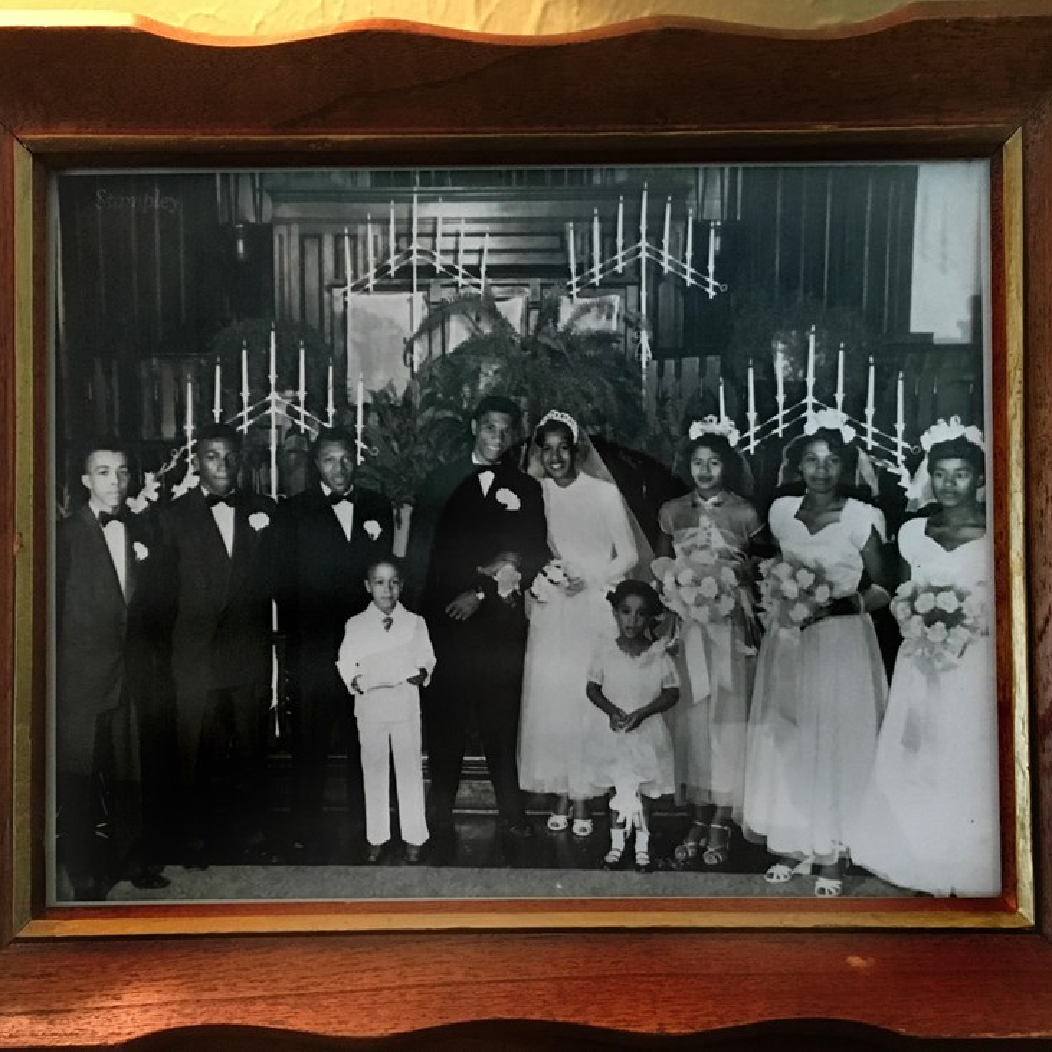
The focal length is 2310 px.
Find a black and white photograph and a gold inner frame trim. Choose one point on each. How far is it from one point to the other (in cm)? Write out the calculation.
Black and white photograph: at (526, 534), depth ≈ 59.8 cm
Gold inner frame trim: at (520, 917), depth ≈ 58.9 cm
Difference across the image ≈ 9.8 cm
Depth difference = 59.8 - 58.9 = 0.9 cm
Total distance = √(difference across the image² + depth difference²) = √(9.8² + 0.9²) = 9.8 cm
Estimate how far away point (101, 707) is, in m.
0.594
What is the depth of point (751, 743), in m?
0.597
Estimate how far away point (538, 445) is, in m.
0.595
